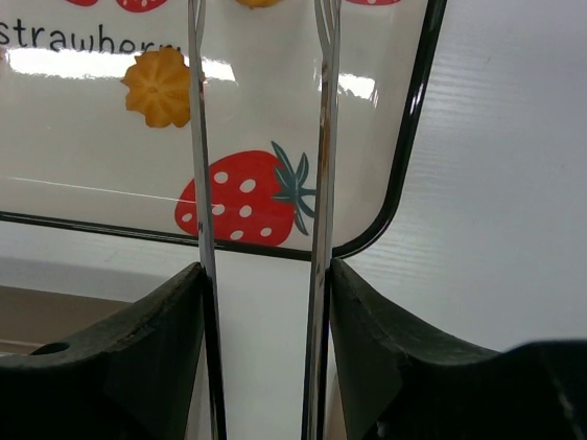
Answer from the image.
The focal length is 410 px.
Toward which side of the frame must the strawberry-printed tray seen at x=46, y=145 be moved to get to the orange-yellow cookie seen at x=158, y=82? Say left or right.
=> Right
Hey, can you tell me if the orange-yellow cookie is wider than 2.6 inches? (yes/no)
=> No
